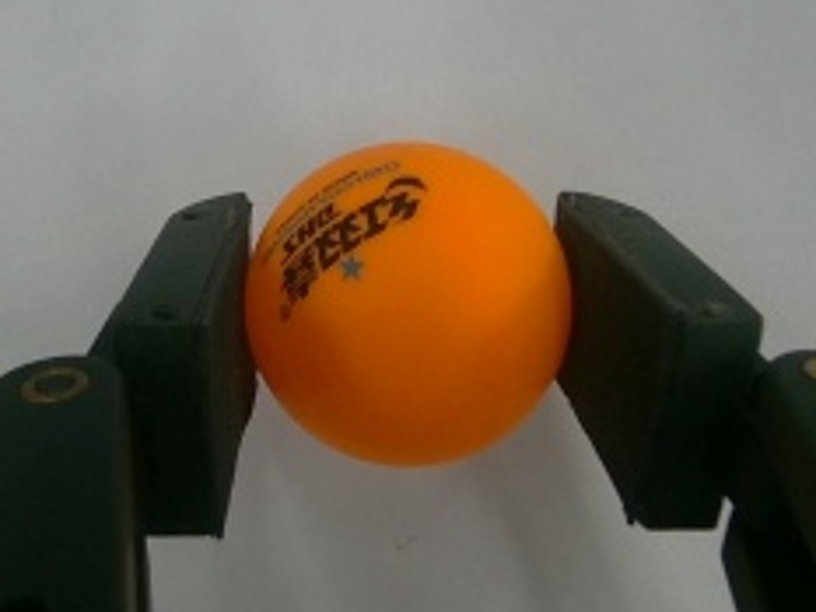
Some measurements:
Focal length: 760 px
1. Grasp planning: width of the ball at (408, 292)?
Around 40 mm, I'd say.
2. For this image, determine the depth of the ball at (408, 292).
It's about 86 mm away.
